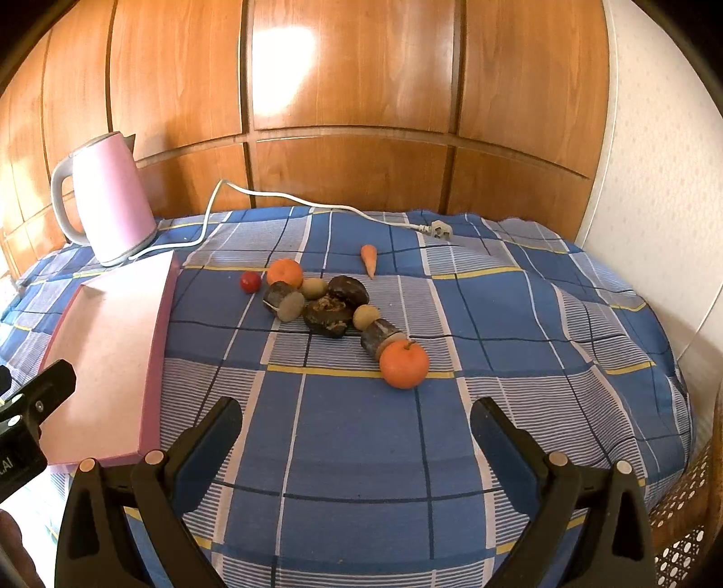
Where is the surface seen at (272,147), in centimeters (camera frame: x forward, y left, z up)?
(44.3, 15.7, 32.0)

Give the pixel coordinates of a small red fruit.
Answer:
[250, 282]

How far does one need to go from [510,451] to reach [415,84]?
53.7cm

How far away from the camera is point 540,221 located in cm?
51.3

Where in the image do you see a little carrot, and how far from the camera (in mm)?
(369, 259), 352 mm

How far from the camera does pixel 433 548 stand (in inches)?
4.72

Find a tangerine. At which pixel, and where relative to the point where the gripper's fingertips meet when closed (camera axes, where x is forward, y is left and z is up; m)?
[403, 364], offset (0.075, -0.035, 0.000)

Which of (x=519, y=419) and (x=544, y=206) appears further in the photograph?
(x=544, y=206)

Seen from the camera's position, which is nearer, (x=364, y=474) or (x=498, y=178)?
(x=364, y=474)

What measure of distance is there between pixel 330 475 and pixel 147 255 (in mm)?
461

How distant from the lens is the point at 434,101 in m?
0.38

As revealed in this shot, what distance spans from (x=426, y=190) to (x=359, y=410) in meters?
0.45

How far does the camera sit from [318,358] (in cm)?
24.4

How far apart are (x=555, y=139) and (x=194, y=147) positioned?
0.75 meters

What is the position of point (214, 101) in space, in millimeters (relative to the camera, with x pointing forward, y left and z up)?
(365, 270, 413)

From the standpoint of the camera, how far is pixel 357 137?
17.03 inches

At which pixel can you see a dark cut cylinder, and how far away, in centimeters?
(378, 338), 22.9 centimeters

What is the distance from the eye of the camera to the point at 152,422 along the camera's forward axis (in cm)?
15.7

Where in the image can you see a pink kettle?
(111,204)

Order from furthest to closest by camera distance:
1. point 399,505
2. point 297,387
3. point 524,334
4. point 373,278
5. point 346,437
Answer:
point 373,278 > point 524,334 > point 297,387 > point 346,437 > point 399,505

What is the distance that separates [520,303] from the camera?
305 mm

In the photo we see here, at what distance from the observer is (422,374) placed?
20.7 cm
